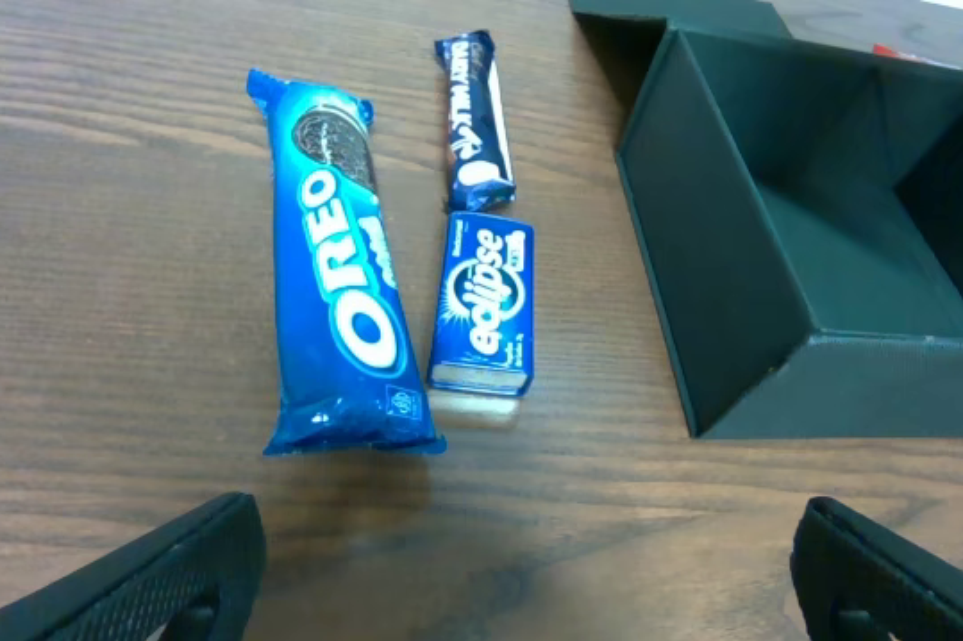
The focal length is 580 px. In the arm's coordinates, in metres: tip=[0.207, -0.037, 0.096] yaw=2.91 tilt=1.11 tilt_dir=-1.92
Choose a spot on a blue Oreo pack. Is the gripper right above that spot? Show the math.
Blue Oreo pack: pixel (354, 402)
Going straight down, the gripper lands at: (443, 633)
Offset right in the image: about -0.037 m
Offset up in the image: about 0.057 m
Image right, in the arm's axes = (cos(yaw), sin(yaw)) = (cos(2.91), sin(2.91)) = (-0.973, 0.230)
Image up, in the arm's axes = (-sin(yaw), cos(yaw)) = (-0.230, -0.973)
Move = offset right * image right + offset up * image up = -0.037 * (-0.973, 0.230) + 0.057 * (-0.230, -0.973) = (0.023, -0.064) m
Goal = tip + move = (0.207, -0.037) + (0.023, -0.064) = (0.230, -0.101) m
Length of the move = sqrt(0.023^2 + (-0.064)^2) = 0.068 m
Lined up (within 0.02 m)? 0.068 >= 0.02, so no
